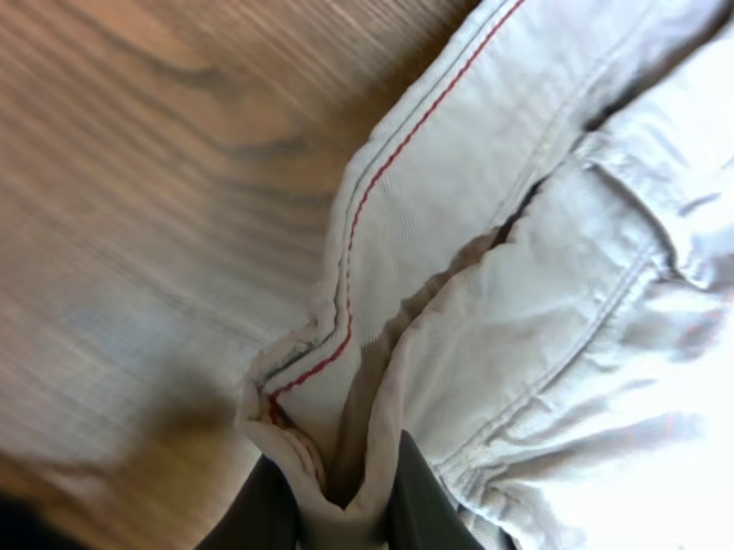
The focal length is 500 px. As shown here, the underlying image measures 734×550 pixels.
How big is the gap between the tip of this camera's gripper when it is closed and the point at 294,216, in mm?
110

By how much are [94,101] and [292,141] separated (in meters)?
0.07

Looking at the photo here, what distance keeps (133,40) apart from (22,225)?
81 millimetres

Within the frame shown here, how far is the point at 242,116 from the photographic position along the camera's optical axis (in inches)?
6.97

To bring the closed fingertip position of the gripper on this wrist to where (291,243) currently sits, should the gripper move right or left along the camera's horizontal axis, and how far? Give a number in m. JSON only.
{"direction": "left", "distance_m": 0.024}

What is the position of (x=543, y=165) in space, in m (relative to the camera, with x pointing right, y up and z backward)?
(0.063, 0.039, -0.181)

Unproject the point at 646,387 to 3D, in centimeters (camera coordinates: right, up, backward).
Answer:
(11.1, -4.5, -20.1)

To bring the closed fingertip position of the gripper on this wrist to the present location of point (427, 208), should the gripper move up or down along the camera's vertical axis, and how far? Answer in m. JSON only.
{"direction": "up", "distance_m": 0.057}

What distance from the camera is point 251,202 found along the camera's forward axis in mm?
185

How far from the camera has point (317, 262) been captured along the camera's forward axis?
7.58 inches

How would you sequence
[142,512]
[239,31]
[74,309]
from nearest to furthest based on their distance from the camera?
[239,31] → [74,309] → [142,512]

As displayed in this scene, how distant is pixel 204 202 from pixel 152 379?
3.04 inches

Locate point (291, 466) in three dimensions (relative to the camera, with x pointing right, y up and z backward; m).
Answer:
(-0.011, -0.029, -0.074)

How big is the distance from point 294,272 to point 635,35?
149 millimetres

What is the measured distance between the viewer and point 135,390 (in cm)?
20.0

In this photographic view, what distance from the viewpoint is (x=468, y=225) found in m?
0.18

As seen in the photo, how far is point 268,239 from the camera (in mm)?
189

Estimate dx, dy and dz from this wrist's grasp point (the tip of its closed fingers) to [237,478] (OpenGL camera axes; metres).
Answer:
(-0.051, -0.055, -0.119)

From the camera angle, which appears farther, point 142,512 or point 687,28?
point 142,512

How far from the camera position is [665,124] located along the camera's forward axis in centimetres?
18.1

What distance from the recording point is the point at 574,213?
184mm

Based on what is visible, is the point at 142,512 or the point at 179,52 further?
the point at 142,512

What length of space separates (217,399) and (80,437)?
62 mm

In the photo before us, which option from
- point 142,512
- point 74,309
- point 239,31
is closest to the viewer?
point 239,31

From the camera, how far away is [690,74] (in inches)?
7.01

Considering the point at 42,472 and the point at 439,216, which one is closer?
the point at 439,216

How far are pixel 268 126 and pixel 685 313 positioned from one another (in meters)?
0.17
